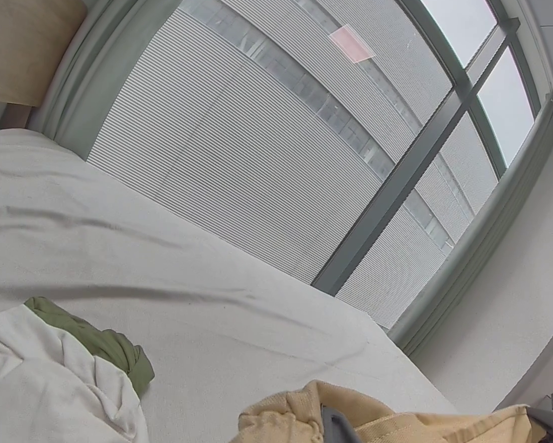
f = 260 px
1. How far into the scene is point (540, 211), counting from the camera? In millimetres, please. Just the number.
1486
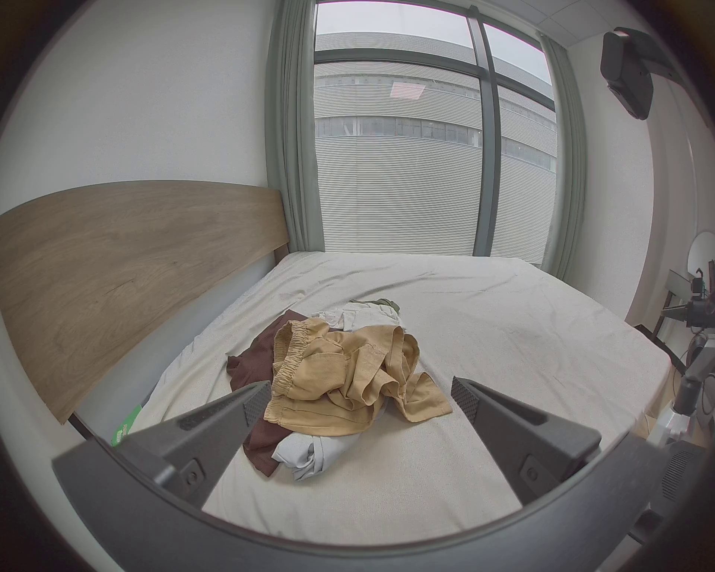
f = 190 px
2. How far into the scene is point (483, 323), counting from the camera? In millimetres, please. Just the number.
574
